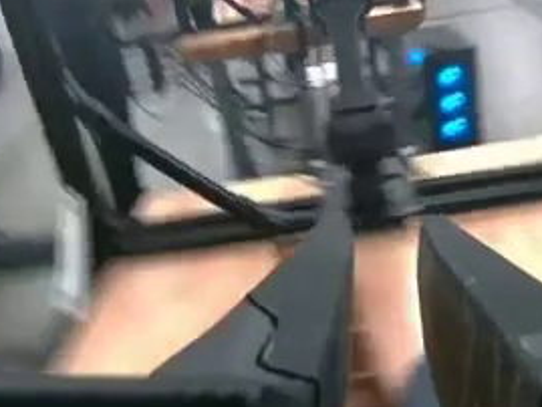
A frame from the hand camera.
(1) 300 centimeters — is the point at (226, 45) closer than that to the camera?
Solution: yes
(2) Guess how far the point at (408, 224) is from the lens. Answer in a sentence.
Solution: Looking through the camera, the point at (408, 224) is about 82.0 centimeters away.
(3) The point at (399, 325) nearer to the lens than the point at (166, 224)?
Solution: yes
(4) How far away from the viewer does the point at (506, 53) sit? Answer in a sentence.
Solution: Looking through the camera, the point at (506, 53) is about 367.9 centimeters away.
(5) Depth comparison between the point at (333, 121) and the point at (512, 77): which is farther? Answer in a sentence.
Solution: Of the two, the point at (333, 121) and the point at (512, 77), the farther is the point at (512, 77).
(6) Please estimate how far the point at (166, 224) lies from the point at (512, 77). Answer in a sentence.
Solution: Measured point to point, the point at (166, 224) and the point at (512, 77) are 292.5 centimeters apart.
